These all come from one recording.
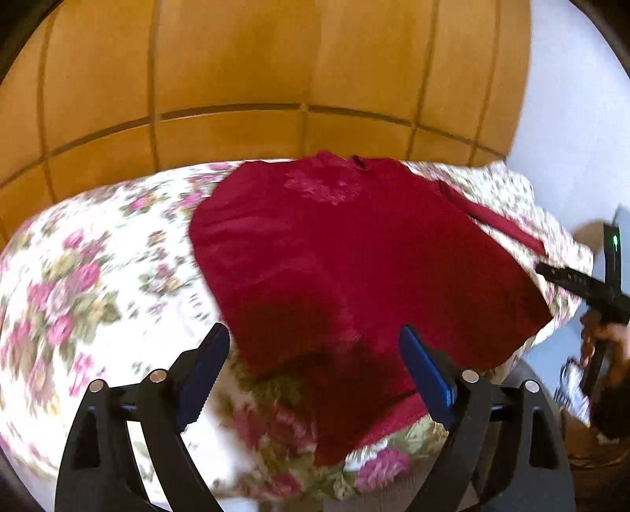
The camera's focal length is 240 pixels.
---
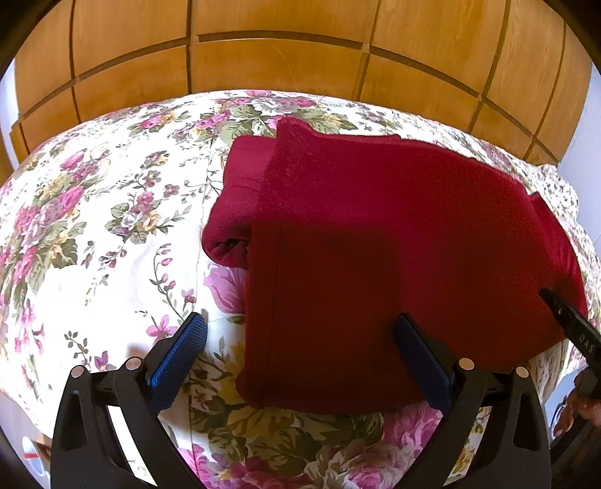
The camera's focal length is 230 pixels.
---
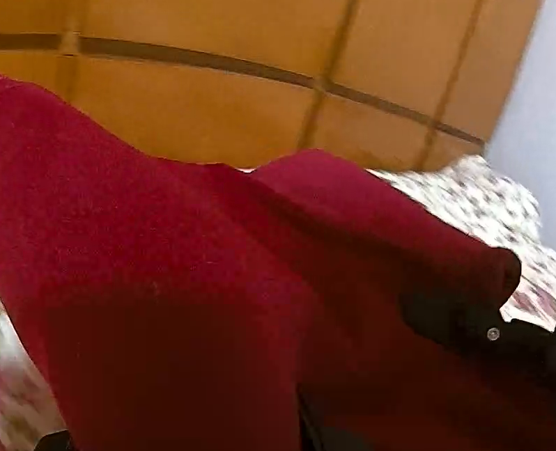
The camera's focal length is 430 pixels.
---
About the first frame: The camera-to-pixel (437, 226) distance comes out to 14.7 inches.
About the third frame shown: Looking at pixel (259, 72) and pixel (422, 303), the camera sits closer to pixel (422, 303).
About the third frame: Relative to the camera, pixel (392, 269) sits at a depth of 6.7 inches.
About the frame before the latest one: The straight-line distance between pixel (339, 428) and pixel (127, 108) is 25.6 inches.
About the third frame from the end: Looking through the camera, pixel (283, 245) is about 10.8 inches away.
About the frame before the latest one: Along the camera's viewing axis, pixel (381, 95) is 17.5 inches out.
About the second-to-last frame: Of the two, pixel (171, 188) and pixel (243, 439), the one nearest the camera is pixel (243, 439).
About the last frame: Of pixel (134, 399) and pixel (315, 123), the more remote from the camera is pixel (315, 123).
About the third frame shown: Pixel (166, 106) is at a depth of 19.9 inches.
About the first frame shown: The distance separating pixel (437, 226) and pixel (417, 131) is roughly 19.4 inches.
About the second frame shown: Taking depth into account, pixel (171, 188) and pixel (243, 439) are 7.5 inches apart.
